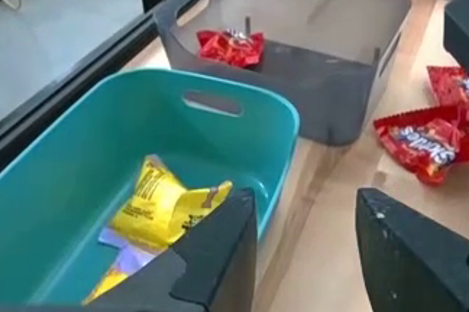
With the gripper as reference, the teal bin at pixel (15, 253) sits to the left.
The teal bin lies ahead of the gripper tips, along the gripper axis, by 5 inches.
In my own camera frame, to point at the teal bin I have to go down.
